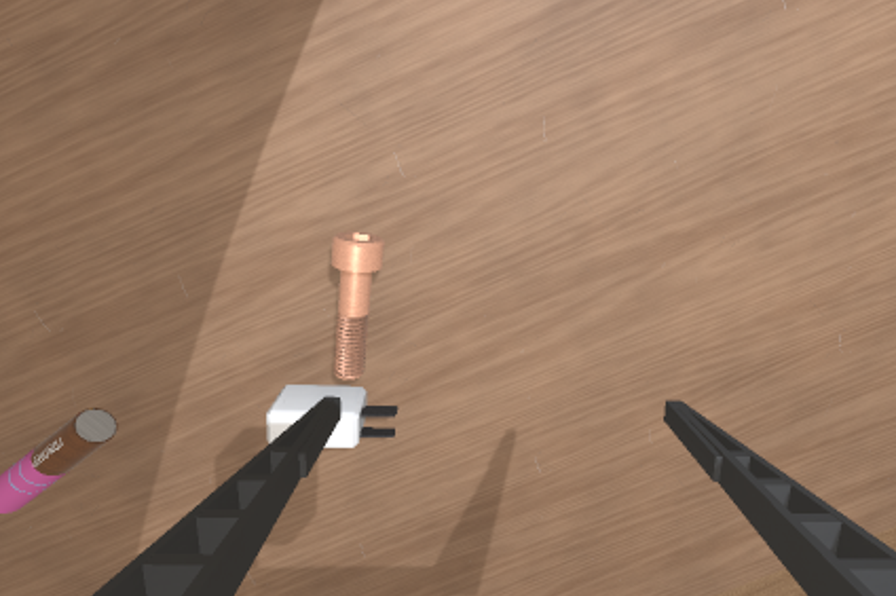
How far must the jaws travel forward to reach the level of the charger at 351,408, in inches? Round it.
3 in
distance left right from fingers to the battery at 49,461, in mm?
230 mm to the left
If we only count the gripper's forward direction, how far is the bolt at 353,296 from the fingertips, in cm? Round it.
8 cm
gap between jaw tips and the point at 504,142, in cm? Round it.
13 cm
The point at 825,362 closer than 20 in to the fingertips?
yes
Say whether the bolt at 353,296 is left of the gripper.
yes
